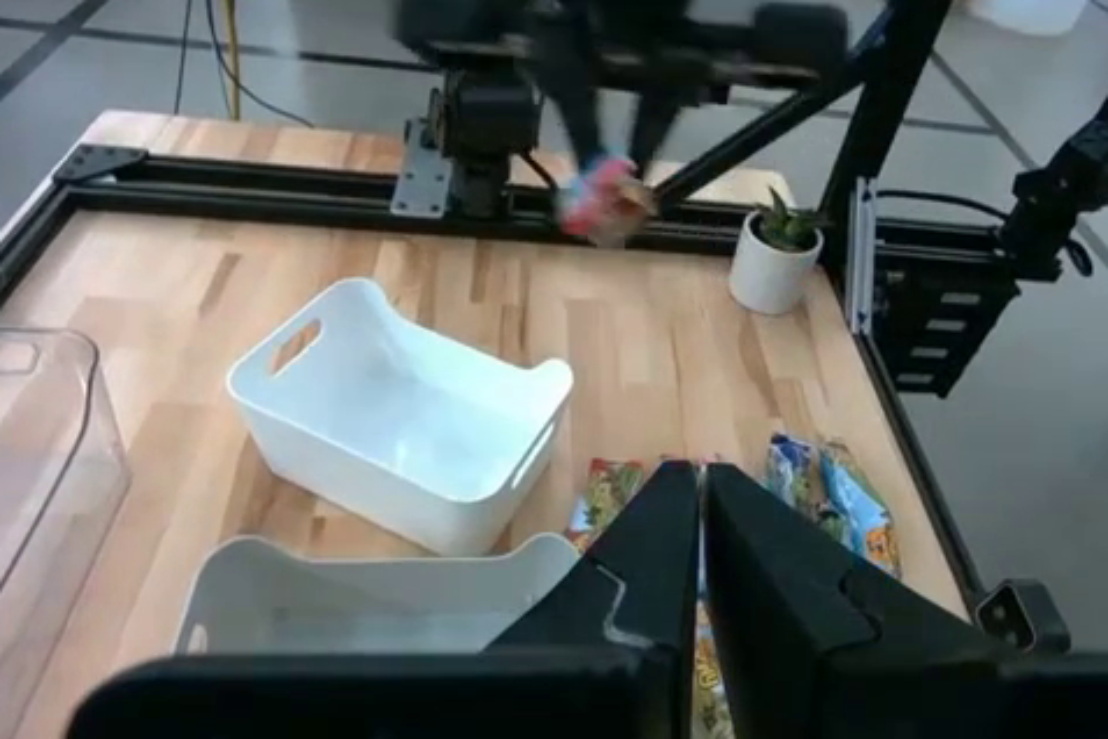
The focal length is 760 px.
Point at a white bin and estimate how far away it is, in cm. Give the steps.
Pixel: (396, 421)
Edge pixels: (349, 510), (425, 328)
Size in the image = sqrt((425 - 349)^2 + (510 - 328)^2) = 197 px
Physical size: about 13.1 cm
Depth = focal length * physical size / size in the image = 760 * 13.1 / 197 = 50.5 cm
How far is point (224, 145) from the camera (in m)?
0.775
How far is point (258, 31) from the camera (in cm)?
278.6
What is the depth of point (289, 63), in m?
2.653
